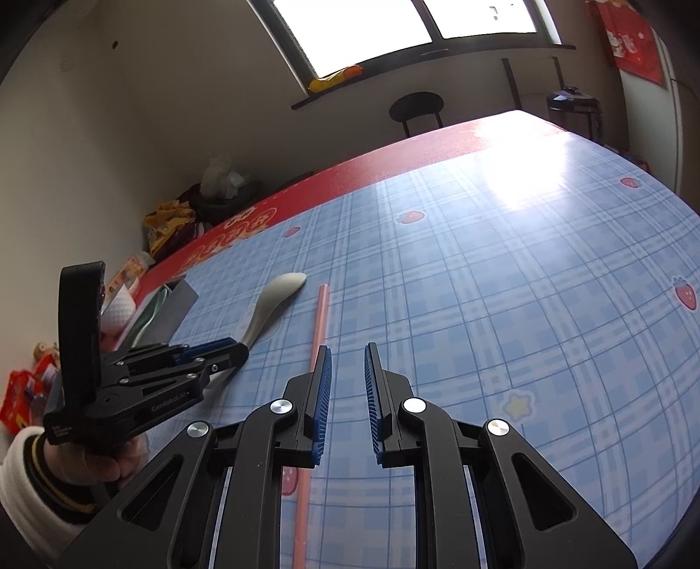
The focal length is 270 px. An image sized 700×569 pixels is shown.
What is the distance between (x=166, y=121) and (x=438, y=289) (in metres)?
1.615

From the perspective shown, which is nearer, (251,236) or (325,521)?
(325,521)

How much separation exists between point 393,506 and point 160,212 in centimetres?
129.7

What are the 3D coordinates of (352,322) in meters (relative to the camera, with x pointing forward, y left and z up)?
(0.197, -0.005, -0.023)

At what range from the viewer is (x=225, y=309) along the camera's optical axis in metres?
0.302

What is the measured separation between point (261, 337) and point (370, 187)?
0.260 meters

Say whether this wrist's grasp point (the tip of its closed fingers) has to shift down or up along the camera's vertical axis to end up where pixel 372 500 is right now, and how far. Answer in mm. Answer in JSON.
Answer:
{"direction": "down", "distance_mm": 65}

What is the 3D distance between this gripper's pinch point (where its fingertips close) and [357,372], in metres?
0.039

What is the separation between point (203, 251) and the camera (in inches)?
21.96

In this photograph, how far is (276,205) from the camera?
20.35 inches

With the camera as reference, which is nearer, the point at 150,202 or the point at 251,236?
the point at 251,236

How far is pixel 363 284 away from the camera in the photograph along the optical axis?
0.223 m

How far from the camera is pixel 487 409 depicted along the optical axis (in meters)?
0.111

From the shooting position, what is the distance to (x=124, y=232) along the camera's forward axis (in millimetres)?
873

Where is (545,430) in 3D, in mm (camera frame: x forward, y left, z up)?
(87, -93, -65)

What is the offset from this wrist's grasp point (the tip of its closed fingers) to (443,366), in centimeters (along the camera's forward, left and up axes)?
(1.1, -5.4, -0.6)

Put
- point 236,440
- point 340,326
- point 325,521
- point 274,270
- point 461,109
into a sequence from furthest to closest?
point 461,109 → point 274,270 → point 340,326 → point 325,521 → point 236,440

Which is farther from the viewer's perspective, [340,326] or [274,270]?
[274,270]

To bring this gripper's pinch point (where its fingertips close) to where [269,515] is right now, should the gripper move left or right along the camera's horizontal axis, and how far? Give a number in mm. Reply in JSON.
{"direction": "left", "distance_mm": 17}

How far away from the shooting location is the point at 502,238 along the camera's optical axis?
18.7 cm

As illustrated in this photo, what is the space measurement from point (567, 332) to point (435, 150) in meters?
0.370

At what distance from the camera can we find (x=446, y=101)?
0.942m

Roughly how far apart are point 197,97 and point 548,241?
152.1 centimetres

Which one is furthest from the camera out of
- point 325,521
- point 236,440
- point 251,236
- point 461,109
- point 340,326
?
point 461,109

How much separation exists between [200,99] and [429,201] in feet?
4.507

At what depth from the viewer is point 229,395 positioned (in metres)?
0.196

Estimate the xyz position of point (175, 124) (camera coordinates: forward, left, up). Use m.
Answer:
(1.033, 0.911, 0.892)
